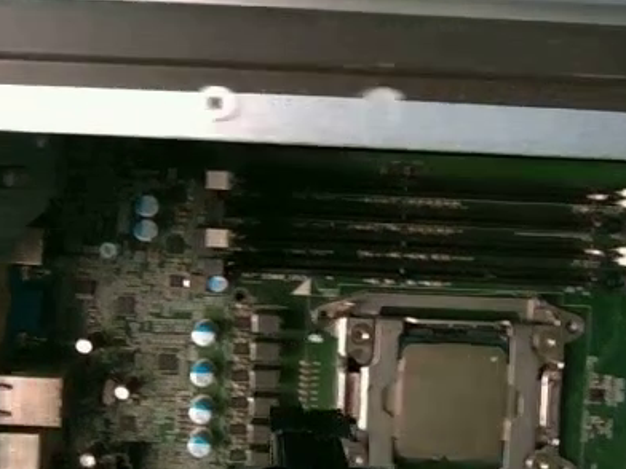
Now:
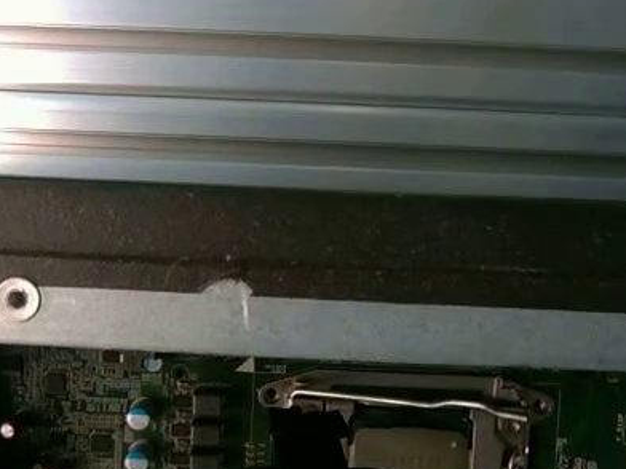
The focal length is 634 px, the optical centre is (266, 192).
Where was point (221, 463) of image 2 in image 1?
[278, 379]
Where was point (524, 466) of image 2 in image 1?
[559, 380]
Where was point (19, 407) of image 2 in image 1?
[92, 328]
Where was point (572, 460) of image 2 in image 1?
[601, 377]
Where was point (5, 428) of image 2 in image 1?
[81, 344]
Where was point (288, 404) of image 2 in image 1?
[341, 323]
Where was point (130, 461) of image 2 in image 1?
[196, 375]
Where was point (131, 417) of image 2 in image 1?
[196, 334]
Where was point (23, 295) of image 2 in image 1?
[218, 101]
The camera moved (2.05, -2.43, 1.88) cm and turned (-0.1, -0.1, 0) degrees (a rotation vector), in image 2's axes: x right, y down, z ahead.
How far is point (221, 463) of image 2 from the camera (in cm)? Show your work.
Match in image 1: (278, 379)
Lens distortion: small
Without the rotation = (278, 379) rotated by (0.1, 0.1, 0) degrees = (279, 378)
Shift in y = 378 - 463 = -85 px
Pixels from centre = 378 - 192 = 186 px
Depth = (focal length × move down - pixels from centre × move ahead) / shift = (634 × (-2.43) - 186 × 1.88) / (-85) = (-1540.62 - 349.68) / (-85) = -1890.3 / (-85) = 22.2 cm
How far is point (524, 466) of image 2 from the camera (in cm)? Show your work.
Match in image 1: (559, 380)
Lens distortion: small
Without the rotation = (559, 380) rotated by (0.1, 0.1, 0) degrees = (560, 379)
Shift in y = 379 - 466 = -87 px
Pixels from centre = 379 - 192 = 187 px
Depth = (focal length × move down - pixels from centre × move ahead) / shift = (634 × (-2.43) - 187 × 1.88) / (-87) = (-1540.62 - 351.56) / (-87) = -1892.18 / (-87) = 21.7 cm
